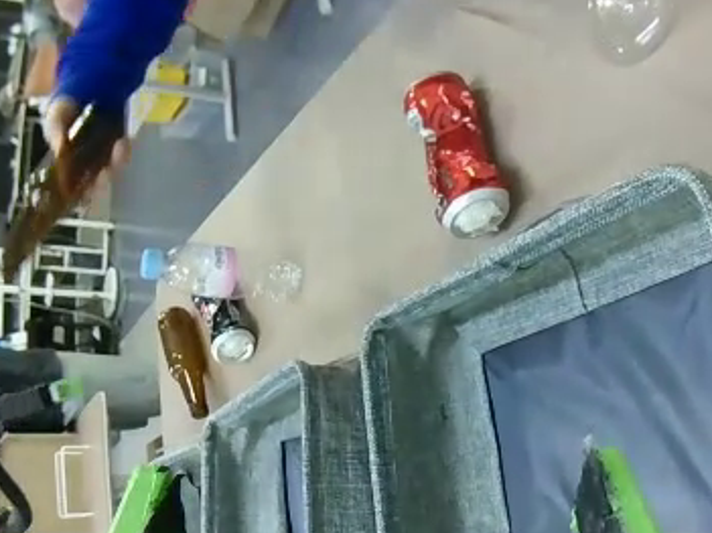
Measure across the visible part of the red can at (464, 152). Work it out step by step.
Actual span: about 4.9 cm
Edge pixels: (427, 164), (491, 145)
Apparent span = sqrt((491 - 427)^2 + (164 - 145)^2) = 67 px
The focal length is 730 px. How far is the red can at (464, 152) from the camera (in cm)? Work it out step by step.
Depth = focal length * actual span / apparent span = 730 * 4.9 / 67 = 53.4 cm
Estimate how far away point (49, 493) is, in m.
2.270
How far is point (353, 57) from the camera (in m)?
0.730
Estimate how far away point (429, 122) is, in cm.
53.8
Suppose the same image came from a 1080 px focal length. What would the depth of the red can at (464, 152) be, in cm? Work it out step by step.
Depth = focal length * actual span / apparent span = 1080 * 4.9 / 67 = 79.0 cm
